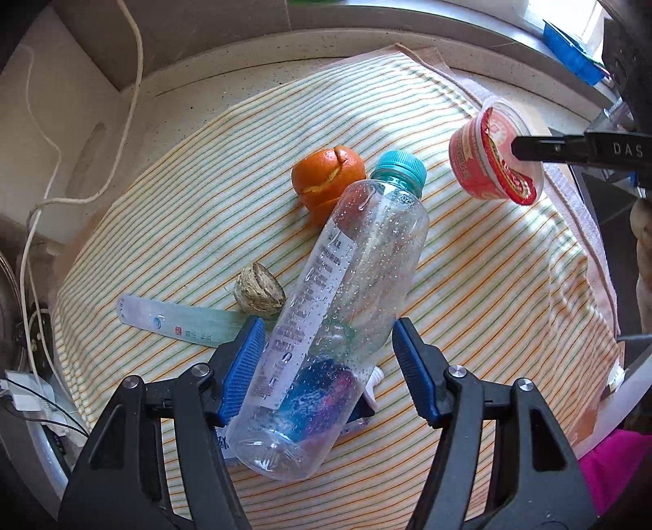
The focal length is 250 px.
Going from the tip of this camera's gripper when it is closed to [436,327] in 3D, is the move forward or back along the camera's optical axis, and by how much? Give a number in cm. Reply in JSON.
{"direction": "forward", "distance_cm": 2.1}

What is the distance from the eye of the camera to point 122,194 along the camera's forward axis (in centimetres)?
20.9

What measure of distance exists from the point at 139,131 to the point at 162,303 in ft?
0.96

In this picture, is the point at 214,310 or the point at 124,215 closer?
the point at 214,310

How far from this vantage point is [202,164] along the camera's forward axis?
0.21 meters

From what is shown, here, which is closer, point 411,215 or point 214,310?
point 411,215

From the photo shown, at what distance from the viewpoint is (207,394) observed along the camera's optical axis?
64mm

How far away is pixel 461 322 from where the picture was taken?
0.490 ft

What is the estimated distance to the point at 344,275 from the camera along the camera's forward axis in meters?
0.10

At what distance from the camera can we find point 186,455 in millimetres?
39

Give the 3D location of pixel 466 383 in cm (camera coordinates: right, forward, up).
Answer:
(4.4, 6.4, -3.9)

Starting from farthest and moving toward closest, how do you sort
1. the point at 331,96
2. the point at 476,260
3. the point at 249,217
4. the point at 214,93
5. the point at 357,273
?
1. the point at 214,93
2. the point at 331,96
3. the point at 249,217
4. the point at 476,260
5. the point at 357,273

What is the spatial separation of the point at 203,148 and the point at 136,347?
202mm

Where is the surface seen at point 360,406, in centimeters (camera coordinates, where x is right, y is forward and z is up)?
(2.0, 13.0, -8.6)

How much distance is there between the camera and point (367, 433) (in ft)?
0.46

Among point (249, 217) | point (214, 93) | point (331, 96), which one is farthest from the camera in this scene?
point (214, 93)

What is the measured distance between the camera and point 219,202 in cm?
19.6

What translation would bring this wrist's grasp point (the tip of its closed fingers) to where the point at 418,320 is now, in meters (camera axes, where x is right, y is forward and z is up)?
(0.060, 0.023, -0.004)

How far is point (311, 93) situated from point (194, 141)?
0.13m

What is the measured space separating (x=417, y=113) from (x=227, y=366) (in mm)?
242

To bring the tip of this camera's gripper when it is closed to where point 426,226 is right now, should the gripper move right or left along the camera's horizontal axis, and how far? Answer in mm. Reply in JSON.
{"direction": "right", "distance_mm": 50}

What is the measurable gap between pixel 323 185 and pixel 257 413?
130 mm

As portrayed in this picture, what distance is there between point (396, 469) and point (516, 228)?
203 mm

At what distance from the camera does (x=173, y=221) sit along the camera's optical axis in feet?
0.65

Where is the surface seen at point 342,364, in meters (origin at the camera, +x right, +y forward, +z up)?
(0.006, 0.095, -0.042)

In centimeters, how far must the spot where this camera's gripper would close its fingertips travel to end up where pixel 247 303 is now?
5.2
